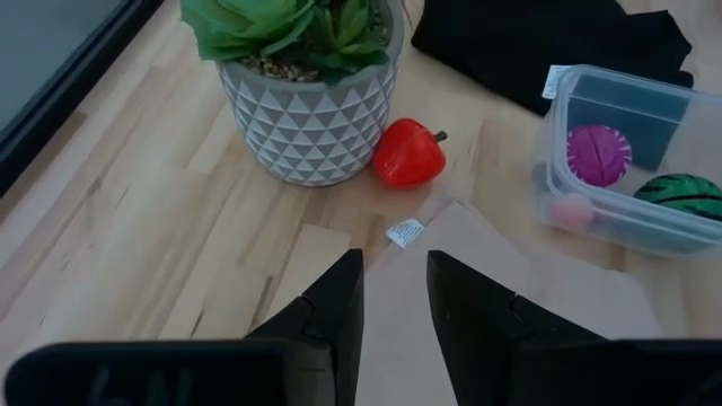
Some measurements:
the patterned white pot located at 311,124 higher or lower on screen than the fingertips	higher
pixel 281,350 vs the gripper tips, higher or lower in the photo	lower
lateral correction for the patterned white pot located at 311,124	4.5 cm left
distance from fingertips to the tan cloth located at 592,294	25.9 cm
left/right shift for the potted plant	4.6 cm left
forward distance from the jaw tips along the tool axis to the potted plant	14.1 cm
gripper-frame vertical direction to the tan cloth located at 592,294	down
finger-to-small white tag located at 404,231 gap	19.5 cm
